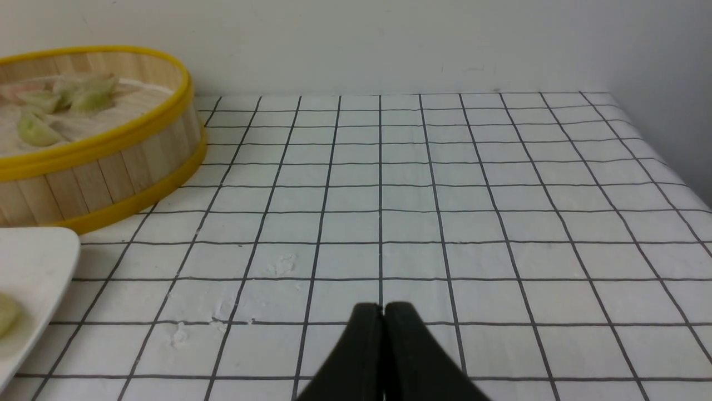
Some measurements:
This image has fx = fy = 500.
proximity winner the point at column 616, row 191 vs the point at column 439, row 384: the point at column 439, row 384
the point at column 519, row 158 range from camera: 48 cm
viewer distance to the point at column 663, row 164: 47 cm
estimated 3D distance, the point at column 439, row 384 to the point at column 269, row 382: 22 cm
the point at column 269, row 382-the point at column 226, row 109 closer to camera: the point at column 269, row 382
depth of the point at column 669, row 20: 55 cm
